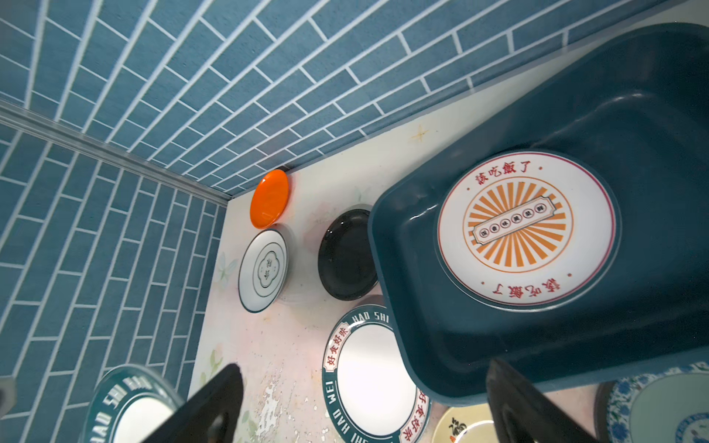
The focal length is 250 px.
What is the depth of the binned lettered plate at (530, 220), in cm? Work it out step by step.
Physical span: about 17.6 cm
Edge pixels: (528, 151), (528, 311)
Apparent span = 311 - 151 = 160 px
Depth = focal length * physical span / apparent span = 250 * 17.6 / 160 = 27.5 cm
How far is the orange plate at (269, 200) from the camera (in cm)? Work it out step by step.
Physical span: about 15.0 cm
Edge pixels: (259, 228), (280, 170)
Apparent span = sqrt((280 - 259)^2 + (228 - 170)^2) = 62 px
Depth = focal length * physical span / apparent span = 250 * 15.0 / 62 = 60.5 cm
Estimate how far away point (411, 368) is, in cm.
26.9
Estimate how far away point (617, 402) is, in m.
0.224
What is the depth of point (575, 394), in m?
0.245
